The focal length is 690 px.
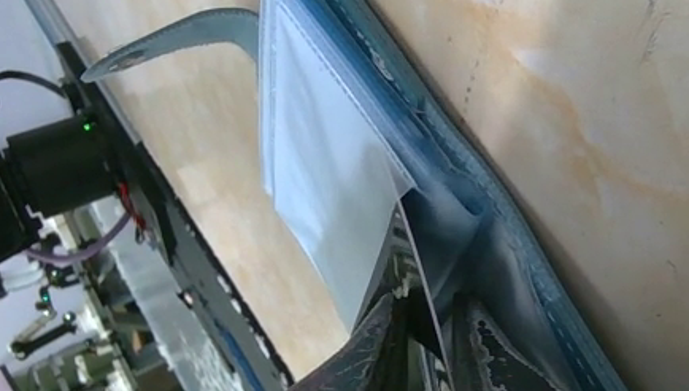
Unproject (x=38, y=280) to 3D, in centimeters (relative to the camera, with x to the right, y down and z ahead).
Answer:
(-148.1, 42.2, 363.1)

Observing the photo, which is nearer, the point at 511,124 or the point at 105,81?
the point at 511,124

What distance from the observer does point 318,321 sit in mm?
268

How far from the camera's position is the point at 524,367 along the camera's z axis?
0.10 m

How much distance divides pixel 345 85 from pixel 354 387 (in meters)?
0.07

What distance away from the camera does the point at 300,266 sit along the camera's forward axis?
25.7 cm

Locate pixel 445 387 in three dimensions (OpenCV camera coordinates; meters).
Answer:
(0.021, 0.039, 0.138)

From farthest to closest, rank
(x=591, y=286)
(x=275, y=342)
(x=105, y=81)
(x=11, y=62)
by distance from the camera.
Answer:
(x=11, y=62), (x=105, y=81), (x=275, y=342), (x=591, y=286)

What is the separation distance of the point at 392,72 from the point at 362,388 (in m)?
0.06

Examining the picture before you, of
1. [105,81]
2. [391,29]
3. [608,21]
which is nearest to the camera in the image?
[608,21]

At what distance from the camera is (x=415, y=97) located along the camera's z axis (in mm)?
129

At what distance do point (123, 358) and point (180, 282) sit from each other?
10.820 ft

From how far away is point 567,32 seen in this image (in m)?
0.09

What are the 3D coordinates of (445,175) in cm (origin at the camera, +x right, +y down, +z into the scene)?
(1.9, -0.4, 12.4)

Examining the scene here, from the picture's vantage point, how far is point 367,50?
0.445 feet

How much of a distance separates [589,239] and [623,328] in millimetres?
16

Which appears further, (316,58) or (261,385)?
(261,385)

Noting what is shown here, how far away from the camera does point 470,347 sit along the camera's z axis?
0.11 metres

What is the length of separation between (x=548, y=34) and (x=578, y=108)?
0.01 m

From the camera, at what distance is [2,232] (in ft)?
1.59

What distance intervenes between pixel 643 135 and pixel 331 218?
101mm

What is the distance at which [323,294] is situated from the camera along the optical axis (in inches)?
9.75

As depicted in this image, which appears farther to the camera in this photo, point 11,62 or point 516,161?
point 11,62
